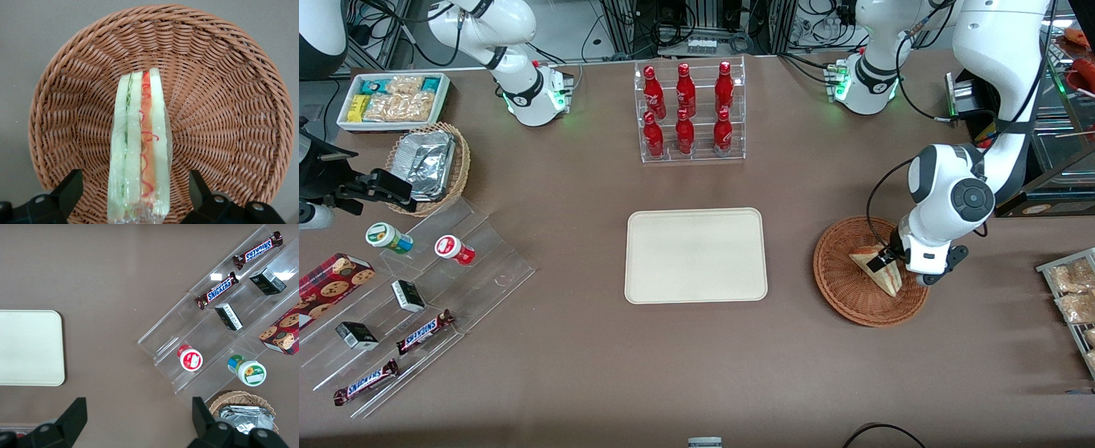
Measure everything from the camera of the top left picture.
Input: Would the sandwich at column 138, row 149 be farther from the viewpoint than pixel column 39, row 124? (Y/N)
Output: N
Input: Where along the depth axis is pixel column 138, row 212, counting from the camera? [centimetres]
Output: 13.4 centimetres
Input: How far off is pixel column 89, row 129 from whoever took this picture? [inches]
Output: 9.5 inches
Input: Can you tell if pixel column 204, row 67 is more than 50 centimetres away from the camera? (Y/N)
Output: N
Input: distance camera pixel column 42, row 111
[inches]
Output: 7.9 inches
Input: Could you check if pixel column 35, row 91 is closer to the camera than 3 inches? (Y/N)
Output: N
